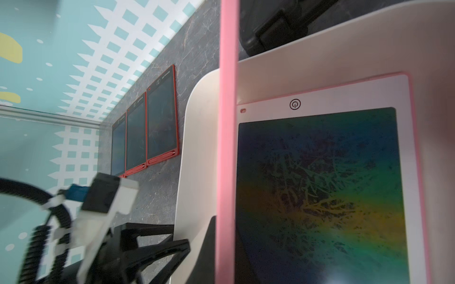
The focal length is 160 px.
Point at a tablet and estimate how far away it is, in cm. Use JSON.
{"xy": [161, 95], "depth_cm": 43.2}
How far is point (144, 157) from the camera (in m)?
0.452
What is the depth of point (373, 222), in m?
0.133
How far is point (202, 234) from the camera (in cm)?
22.9
